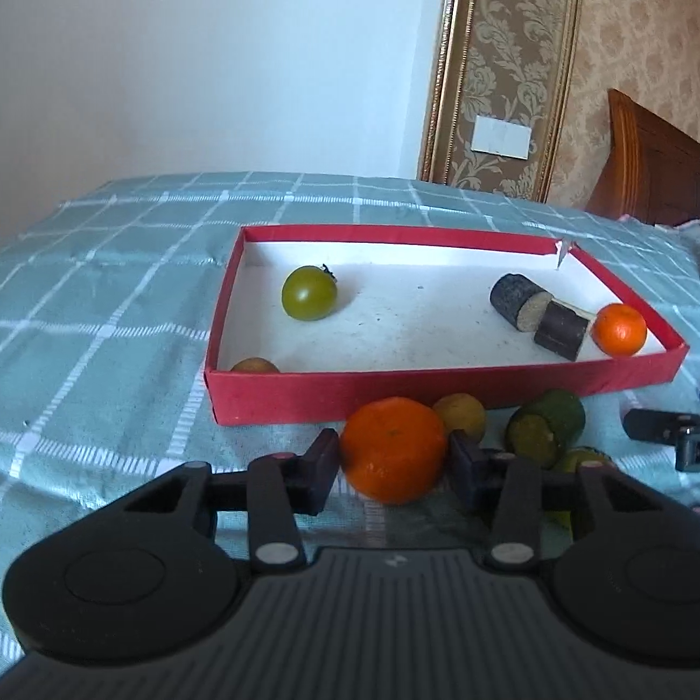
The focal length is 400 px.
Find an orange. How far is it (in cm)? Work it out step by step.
Pixel: (392, 441)
Opposite edges: (393, 397), (393, 504)
Size in pixels = 504 - 397 = 107 px
Real size ≈ 4.1 cm
Depth = focal length × real size / size in pixels = 400 × 4.1 / 107 = 15.3 cm
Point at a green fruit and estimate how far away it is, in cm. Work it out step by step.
Pixel: (308, 295)
Opposite edges: (281, 293), (336, 293)
Size in pixels = 336 - 281 = 55 px
Real size ≈ 3.4 cm
Depth = focal length × real size / size in pixels = 400 × 3.4 / 55 = 24.7 cm
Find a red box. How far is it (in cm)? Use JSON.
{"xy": [425, 341], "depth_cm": 25.5}
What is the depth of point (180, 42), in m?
0.561
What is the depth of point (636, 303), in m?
0.296
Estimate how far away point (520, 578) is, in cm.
5.4
